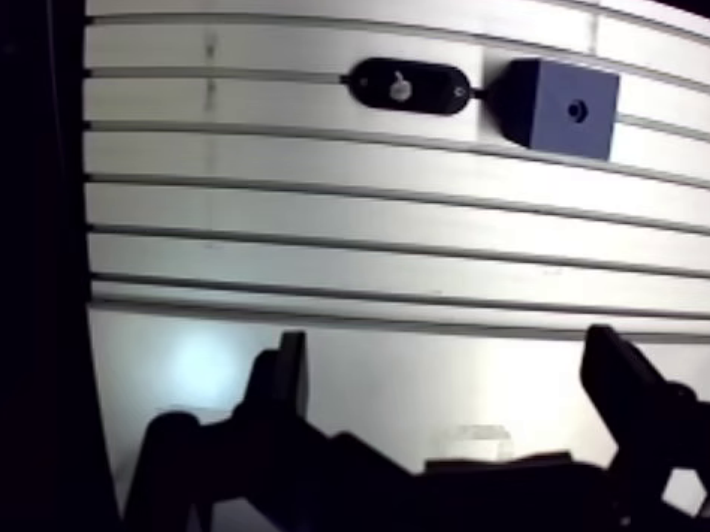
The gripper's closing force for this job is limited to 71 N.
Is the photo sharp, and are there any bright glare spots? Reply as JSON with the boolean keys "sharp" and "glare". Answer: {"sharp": false, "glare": true}
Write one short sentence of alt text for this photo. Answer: An open black gripper faces a pale grooved surface with a dark blue block and a black oval piece on it.
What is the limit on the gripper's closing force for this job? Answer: The closing force is limited to 71 N.
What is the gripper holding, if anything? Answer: Nothing visible
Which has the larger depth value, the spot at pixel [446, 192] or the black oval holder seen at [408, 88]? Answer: the spot at pixel [446, 192]
